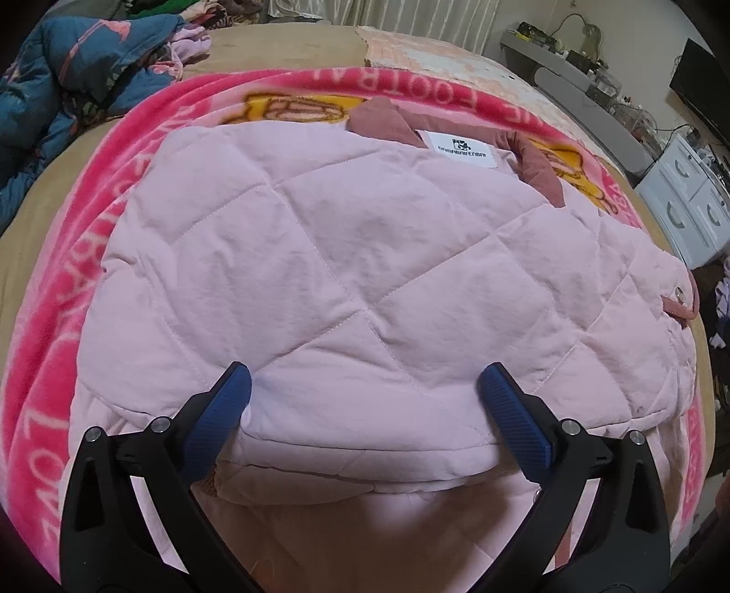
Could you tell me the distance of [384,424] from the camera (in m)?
0.093

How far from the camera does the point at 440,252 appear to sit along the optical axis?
0.389ft

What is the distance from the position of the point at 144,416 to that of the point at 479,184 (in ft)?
0.676

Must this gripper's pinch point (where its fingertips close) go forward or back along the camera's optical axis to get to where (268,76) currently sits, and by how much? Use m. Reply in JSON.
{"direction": "forward", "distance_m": 0.168}

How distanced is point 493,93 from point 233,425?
30.59 inches

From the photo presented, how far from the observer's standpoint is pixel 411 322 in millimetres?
108

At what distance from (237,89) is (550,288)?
1.350ft

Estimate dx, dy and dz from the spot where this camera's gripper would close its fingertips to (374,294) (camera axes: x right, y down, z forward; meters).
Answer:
(0.004, -0.033, -0.019)

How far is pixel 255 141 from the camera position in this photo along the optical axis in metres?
0.132

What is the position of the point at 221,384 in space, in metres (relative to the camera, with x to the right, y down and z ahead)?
(-0.050, 0.033, 0.085)

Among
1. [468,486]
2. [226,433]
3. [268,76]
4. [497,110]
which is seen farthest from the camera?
[497,110]

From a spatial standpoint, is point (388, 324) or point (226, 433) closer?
point (226, 433)

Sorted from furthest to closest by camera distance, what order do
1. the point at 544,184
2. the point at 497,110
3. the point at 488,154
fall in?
the point at 497,110
the point at 488,154
the point at 544,184

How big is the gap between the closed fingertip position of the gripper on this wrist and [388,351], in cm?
2.9

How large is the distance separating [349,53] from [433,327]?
0.742 meters

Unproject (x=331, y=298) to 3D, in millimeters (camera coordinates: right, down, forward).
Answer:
(-13, 3, 109)

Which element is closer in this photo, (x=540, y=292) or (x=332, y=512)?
(x=332, y=512)

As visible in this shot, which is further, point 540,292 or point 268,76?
point 268,76

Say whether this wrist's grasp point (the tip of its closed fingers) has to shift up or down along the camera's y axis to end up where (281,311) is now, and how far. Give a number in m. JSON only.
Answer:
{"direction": "up", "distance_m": 0.027}

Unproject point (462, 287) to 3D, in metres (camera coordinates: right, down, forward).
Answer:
(0.041, -0.002, 0.114)

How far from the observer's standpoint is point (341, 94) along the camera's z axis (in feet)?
1.054

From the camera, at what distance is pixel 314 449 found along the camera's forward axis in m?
0.089

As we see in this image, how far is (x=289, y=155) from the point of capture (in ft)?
0.418

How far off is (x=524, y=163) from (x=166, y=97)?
18.87 inches

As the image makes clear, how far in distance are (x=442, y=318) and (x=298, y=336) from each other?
0.057 m

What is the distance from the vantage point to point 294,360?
0.341 feet

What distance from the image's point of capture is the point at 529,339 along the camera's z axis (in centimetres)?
10.9
